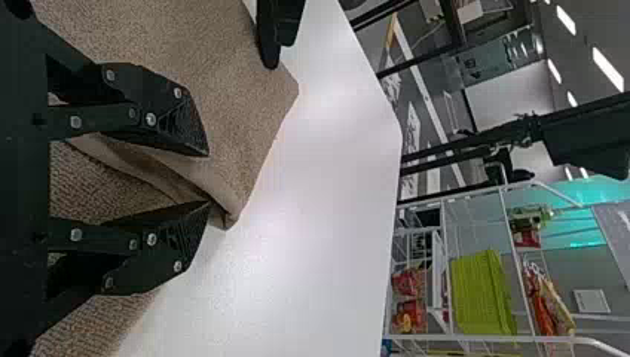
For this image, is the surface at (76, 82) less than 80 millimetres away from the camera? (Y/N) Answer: N.
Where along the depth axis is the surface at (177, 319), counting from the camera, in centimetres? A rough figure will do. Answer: The camera sees the surface at (177, 319) at a depth of 20 centimetres.
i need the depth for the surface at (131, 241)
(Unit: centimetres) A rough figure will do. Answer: Measured from the camera, the surface at (131, 241) is 13 centimetres away.
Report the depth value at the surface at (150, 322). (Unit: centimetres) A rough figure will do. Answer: The estimated depth of the surface at (150, 322) from the camera is 19 centimetres.
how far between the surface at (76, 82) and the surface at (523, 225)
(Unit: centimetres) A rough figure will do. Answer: The surface at (76, 82) and the surface at (523, 225) sit about 176 centimetres from each other.
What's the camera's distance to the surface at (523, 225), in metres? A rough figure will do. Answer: From the lens, the surface at (523, 225) is about 1.50 metres away.
